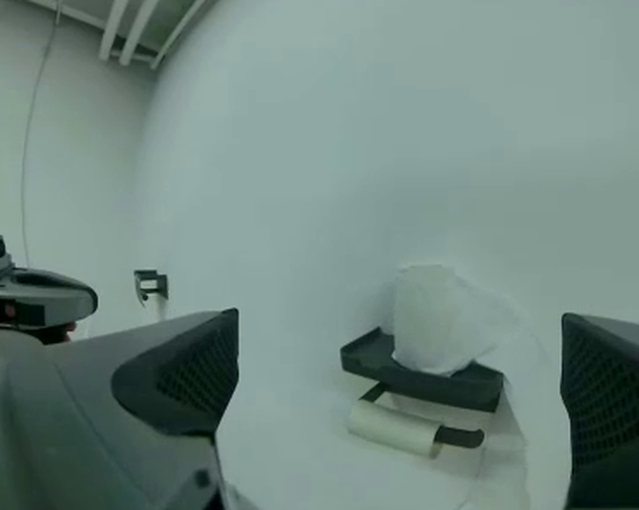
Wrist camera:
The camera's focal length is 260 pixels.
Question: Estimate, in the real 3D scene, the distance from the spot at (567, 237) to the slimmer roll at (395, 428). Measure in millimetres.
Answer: 262

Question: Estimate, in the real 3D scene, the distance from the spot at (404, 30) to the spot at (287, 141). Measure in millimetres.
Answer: 302

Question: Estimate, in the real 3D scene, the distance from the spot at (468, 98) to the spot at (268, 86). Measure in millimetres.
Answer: 491

